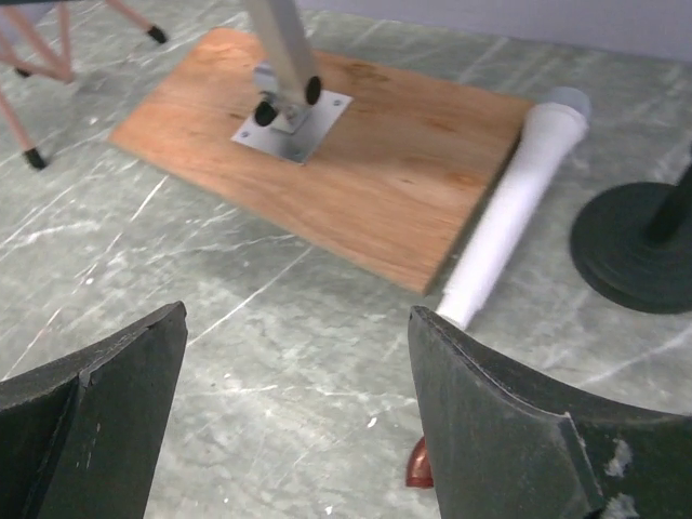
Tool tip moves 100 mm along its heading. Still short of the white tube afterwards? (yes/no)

Yes

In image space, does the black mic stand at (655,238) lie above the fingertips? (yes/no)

Yes

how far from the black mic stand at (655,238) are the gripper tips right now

About 320 mm

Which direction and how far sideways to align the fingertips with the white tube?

205 mm right

